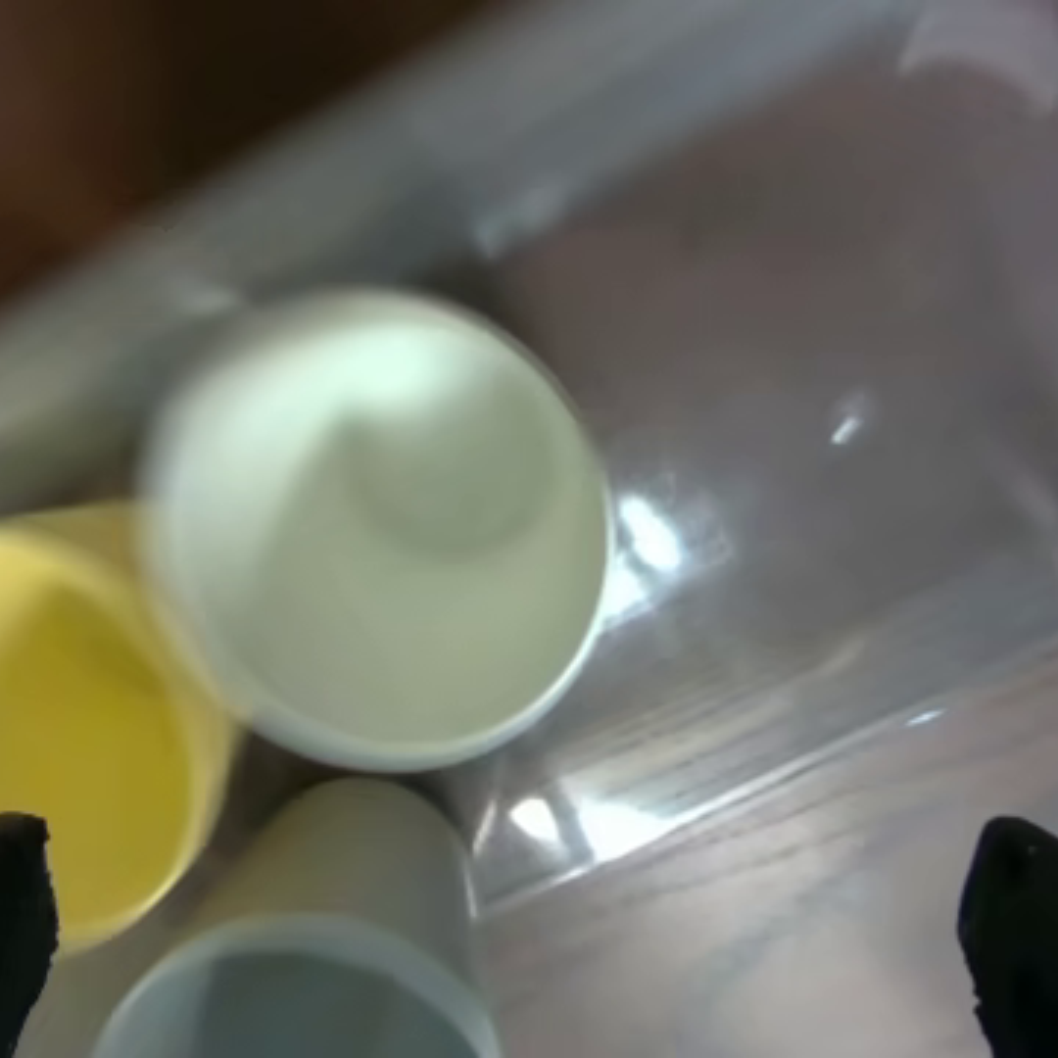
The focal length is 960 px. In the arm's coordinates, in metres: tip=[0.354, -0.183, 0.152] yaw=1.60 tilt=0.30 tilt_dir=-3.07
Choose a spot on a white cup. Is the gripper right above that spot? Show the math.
White cup: pixel (380, 542)
Spot straight below the gripper: (495, 653)
Gap right in the image ≈ -0.022 m
Gap up in the image ≈ 0.018 m
Image right, in the arm's axes = (cos(yaw), sin(yaw)) = (cos(1.60), sin(1.60)) = (-0.029, 1.000)
Image up, in the arm's axes = (-sin(yaw), cos(yaw)) = (-1.000, -0.029)
Move = gap right · image right + gap up · image up = -0.022 · (-0.029, 1.000) + 0.018 · (-1.000, -0.029) = (-0.017, -0.023) m
Target = tip + move = (0.354, -0.183) + (-0.017, -0.023) = (0.337, -0.206) m
Length of the move = √((-0.017)² + (-0.023)²) = 0.029 m
Lined up (within 0.02 m)? 0.029 ≥ 0.02, so no
